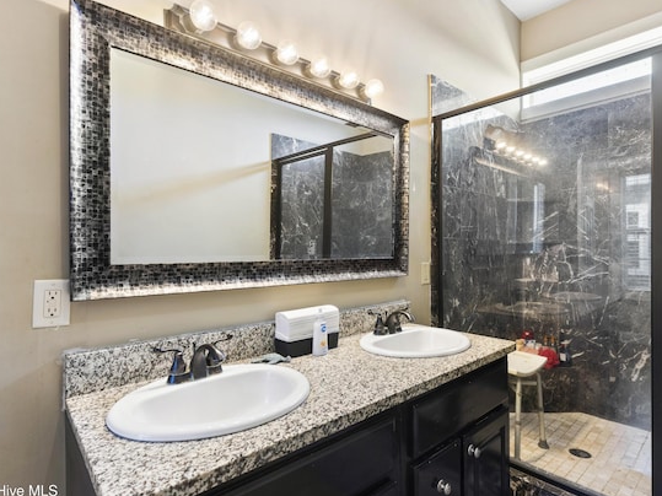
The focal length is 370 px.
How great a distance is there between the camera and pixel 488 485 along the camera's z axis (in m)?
1.35

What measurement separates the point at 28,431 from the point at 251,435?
0.63m

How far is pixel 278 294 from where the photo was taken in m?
1.43

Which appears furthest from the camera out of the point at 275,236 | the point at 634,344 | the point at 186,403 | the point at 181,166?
the point at 634,344

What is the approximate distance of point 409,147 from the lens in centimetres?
198

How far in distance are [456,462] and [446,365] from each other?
32 cm

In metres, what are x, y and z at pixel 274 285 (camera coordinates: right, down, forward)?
(-0.21, 0.14, 1.38)

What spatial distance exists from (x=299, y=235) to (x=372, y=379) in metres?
0.64

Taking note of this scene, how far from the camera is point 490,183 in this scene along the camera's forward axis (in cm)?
229

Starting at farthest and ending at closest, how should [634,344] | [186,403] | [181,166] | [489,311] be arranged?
1. [489,311]
2. [634,344]
3. [181,166]
4. [186,403]

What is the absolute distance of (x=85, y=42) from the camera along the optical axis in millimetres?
1003

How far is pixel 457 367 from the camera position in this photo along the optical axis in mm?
1192

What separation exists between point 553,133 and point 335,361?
1.86m

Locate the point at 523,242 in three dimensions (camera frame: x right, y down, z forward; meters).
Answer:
(1.15, -0.03, 2.17)

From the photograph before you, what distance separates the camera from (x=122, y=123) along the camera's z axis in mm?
1071

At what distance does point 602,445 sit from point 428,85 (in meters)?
2.12

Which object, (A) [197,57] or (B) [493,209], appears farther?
(B) [493,209]

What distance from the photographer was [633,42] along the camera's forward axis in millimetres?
2337

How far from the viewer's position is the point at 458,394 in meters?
1.21

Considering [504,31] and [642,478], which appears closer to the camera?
[642,478]

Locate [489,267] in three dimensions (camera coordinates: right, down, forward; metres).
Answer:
(0.97, 0.12, 2.23)

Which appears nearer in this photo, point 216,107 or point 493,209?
point 216,107

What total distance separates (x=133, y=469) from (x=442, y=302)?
1.79 meters
